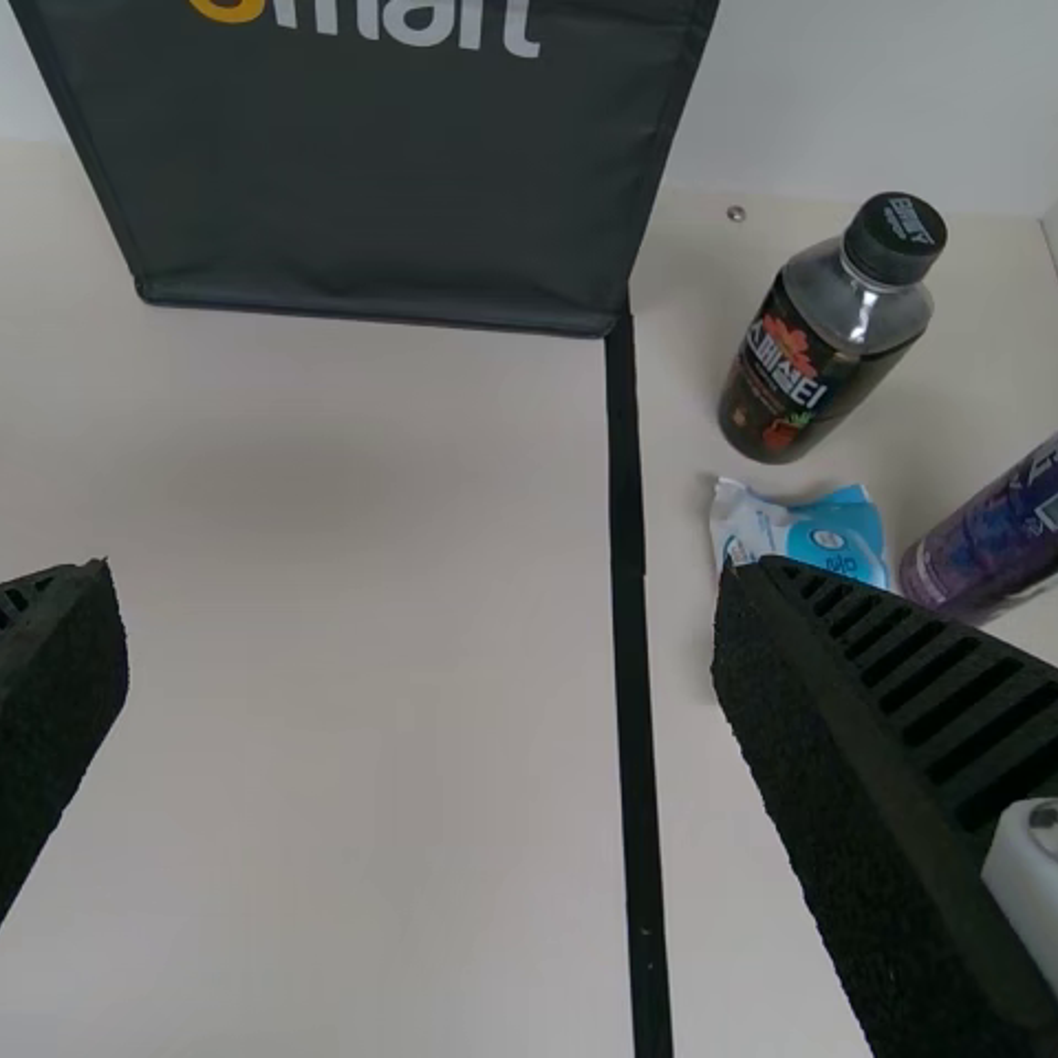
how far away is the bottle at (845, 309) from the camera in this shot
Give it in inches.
It's roughly 15.8 inches from the lens.
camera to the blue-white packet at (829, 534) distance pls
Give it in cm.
The camera is 42.6 centimetres from the blue-white packet at (829, 534).
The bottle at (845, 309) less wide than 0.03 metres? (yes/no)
no
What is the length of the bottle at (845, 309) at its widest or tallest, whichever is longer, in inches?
6.4 inches, roughly.
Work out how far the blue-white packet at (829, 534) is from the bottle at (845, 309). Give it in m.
~0.108 metres
